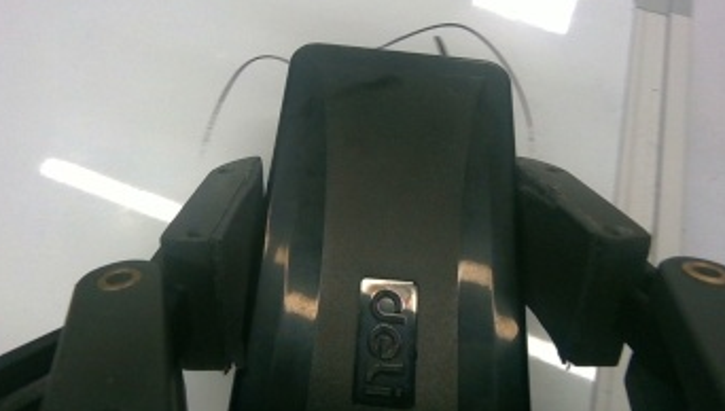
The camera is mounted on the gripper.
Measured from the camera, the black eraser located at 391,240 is 79 millimetres away.
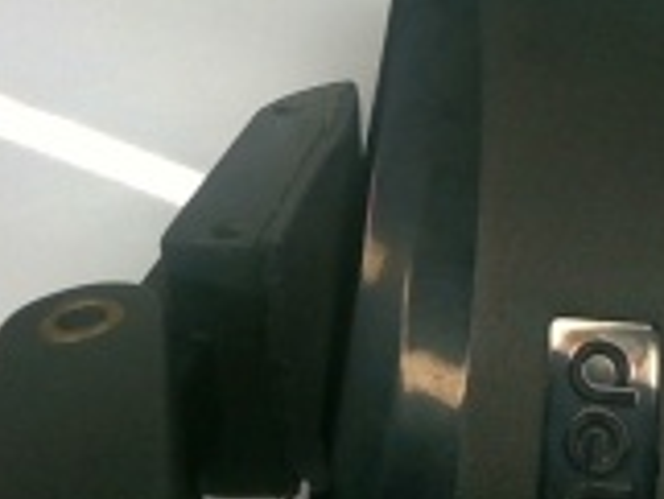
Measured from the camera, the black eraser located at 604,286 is 75 millimetres away.
